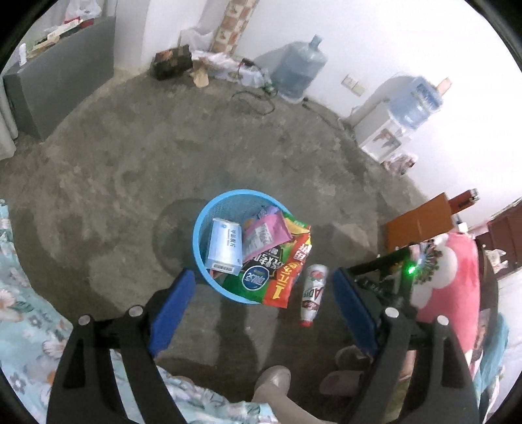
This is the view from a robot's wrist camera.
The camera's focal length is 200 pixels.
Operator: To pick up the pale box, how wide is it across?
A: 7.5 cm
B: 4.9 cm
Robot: A
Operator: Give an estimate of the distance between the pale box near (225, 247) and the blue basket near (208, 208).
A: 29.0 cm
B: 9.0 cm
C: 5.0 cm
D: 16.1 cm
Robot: B
